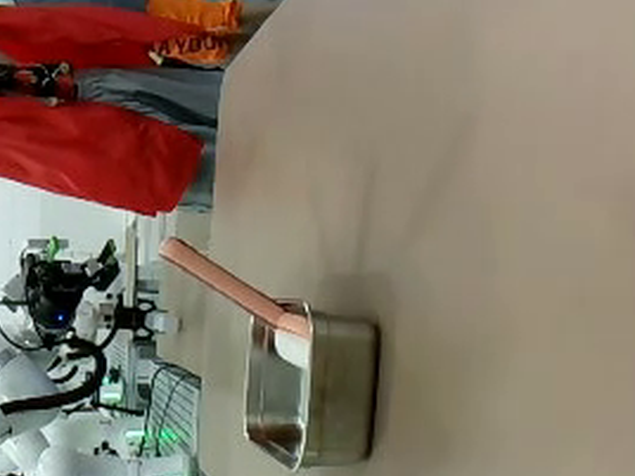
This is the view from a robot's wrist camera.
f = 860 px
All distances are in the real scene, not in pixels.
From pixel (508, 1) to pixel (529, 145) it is 9.4 centimetres.
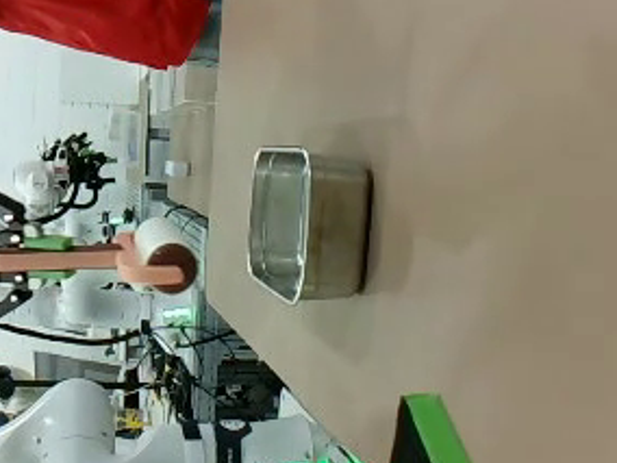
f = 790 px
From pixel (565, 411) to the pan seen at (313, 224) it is 27.8 centimetres.
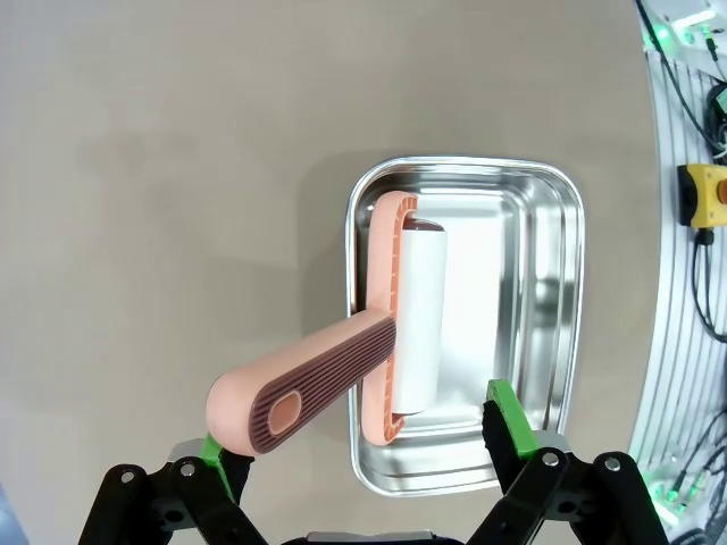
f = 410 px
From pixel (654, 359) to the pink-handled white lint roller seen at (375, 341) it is 47.6 centimetres.
